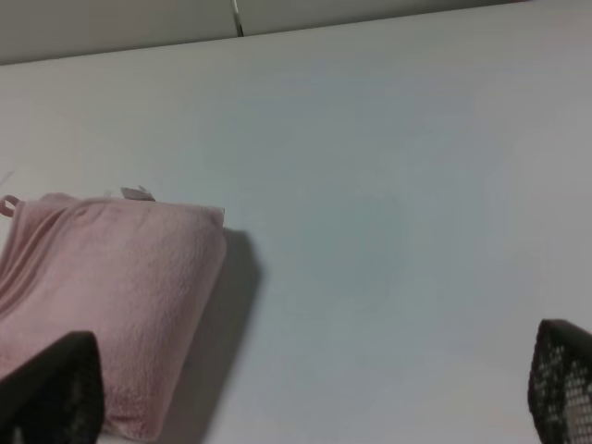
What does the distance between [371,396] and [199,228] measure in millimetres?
167

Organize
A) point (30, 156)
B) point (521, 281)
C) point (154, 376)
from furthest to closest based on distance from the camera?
1. point (30, 156)
2. point (521, 281)
3. point (154, 376)

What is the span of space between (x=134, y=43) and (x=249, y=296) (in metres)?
0.37

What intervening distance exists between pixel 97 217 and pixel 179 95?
0.21 m

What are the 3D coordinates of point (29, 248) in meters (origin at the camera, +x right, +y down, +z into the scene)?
(-0.204, 0.020, 0.431)

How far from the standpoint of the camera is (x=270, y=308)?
0.42m

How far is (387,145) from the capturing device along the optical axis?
0.52m

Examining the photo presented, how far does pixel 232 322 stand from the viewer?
1.377ft

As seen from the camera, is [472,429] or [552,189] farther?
[552,189]

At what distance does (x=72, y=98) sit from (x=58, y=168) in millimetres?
104

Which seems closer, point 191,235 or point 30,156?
point 191,235

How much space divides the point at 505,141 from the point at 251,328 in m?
0.28

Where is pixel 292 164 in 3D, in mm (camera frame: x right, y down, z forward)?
(-5, -53, 515)

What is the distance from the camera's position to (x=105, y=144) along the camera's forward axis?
554 millimetres

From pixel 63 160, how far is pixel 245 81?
198 millimetres

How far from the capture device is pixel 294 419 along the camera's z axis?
0.37 meters

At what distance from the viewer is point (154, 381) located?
0.35 m

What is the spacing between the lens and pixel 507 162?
1.614ft

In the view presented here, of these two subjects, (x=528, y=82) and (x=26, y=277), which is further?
(x=528, y=82)

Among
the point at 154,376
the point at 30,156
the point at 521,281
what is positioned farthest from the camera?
the point at 30,156

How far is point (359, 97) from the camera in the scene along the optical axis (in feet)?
1.85

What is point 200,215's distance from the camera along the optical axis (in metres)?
0.42

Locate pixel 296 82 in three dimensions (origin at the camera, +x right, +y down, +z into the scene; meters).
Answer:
(-0.002, -0.145, 0.587)
